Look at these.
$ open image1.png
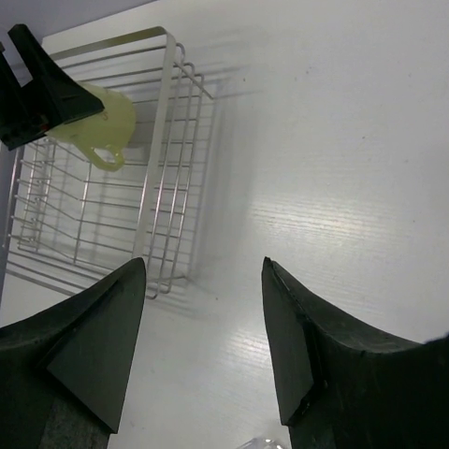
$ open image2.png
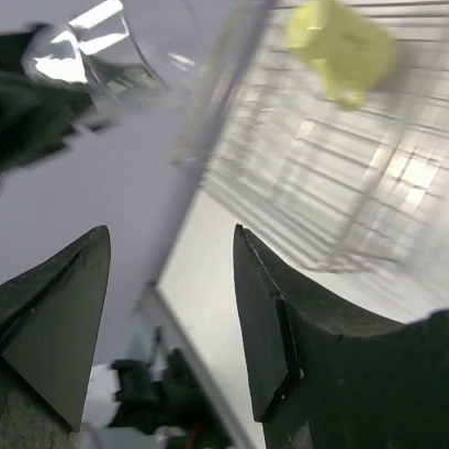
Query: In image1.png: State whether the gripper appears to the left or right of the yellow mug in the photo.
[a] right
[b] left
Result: a
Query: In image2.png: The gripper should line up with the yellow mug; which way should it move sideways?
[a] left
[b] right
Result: b
